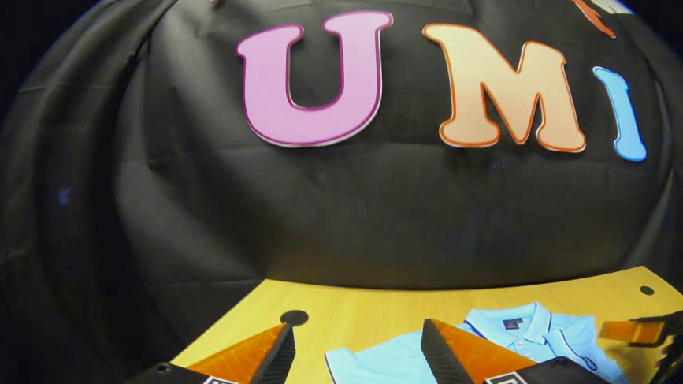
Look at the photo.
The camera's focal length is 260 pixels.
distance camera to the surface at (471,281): 43 centimeters
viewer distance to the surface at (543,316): 27 centimeters
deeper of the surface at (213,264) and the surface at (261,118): the surface at (213,264)
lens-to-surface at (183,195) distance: 50 centimeters
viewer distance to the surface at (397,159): 41 centimeters
